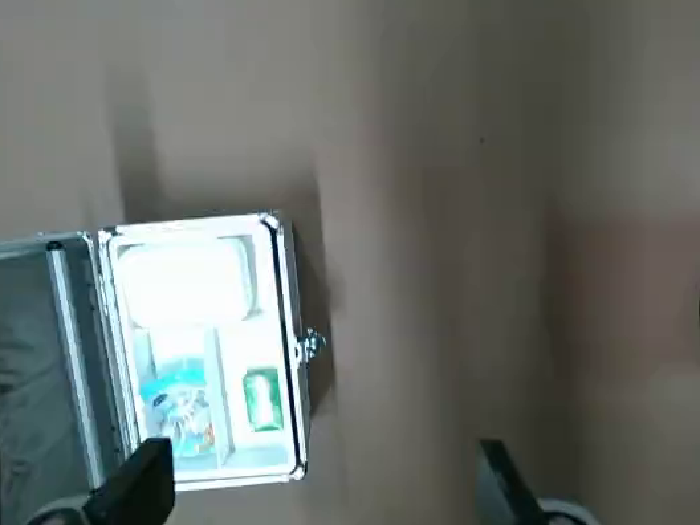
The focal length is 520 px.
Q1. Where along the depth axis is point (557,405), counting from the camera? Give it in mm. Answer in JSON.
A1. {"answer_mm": 609}

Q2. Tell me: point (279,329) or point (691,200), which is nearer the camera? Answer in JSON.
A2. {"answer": "point (279,329)"}

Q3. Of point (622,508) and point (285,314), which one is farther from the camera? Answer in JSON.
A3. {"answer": "point (622,508)"}

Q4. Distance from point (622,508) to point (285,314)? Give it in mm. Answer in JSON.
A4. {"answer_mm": 509}

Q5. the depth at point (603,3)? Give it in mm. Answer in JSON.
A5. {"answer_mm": 551}

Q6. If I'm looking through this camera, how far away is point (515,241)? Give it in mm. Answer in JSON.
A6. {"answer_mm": 582}

